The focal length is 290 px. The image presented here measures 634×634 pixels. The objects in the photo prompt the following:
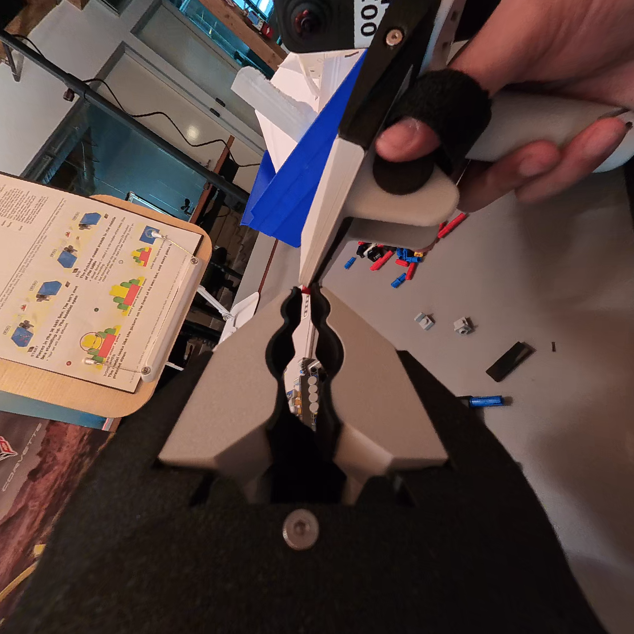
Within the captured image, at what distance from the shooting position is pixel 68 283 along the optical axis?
44.5 cm

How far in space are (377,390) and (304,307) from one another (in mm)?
307

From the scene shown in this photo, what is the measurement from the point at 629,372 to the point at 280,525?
0.16 metres

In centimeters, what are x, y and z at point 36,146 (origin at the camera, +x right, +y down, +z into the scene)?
(-307.6, -185.9, 315.6)

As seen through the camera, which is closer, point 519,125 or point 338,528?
point 338,528

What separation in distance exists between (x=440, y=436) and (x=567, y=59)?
0.502 feet

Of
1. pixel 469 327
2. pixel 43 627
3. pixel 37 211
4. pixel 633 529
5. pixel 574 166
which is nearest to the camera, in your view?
pixel 43 627

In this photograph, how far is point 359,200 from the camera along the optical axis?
13.4cm

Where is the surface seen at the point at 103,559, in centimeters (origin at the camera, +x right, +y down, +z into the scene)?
(-3.5, 4.0, 4.5)

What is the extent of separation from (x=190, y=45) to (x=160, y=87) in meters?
0.98

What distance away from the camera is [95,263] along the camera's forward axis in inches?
18.24

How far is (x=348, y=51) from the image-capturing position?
1.060 ft

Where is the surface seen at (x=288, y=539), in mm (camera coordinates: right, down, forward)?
(-5, 37, 47)

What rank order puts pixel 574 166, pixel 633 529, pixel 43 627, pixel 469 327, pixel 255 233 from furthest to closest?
pixel 255 233 > pixel 469 327 > pixel 574 166 > pixel 633 529 > pixel 43 627

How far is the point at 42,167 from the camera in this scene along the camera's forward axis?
328.3 cm

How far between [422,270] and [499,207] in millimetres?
67

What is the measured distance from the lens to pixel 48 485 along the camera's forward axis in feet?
1.05

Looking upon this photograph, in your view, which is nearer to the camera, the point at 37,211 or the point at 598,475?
the point at 598,475

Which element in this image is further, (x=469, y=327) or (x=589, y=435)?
(x=469, y=327)

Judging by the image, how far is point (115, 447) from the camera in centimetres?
6.4

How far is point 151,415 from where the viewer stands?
7.2 centimetres

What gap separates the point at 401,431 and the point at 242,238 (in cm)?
451.9

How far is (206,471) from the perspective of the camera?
61 millimetres
